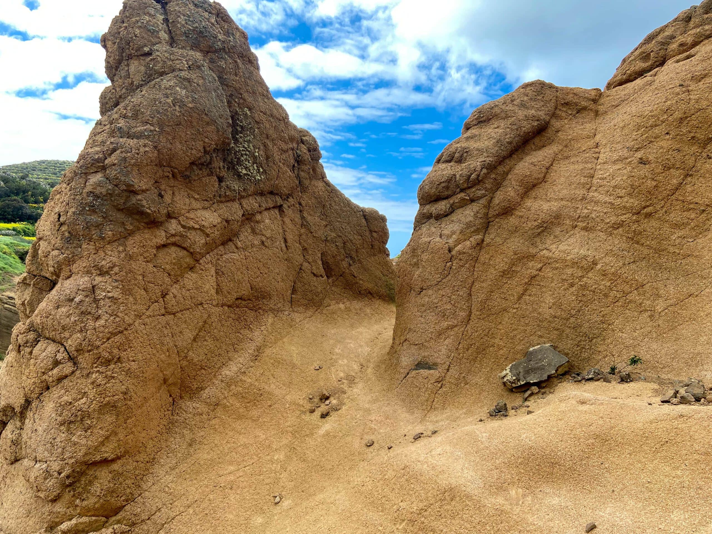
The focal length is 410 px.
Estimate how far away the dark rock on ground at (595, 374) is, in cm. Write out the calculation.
Edges: (583, 374), (604, 374)
Actual span ≈ 29.9 cm
Span in pixels = 604 - 583 = 21 px
Distance from the camera = focal length · actual span / span in pixels = 410 · 29.9 / 21 = 583.8 cm
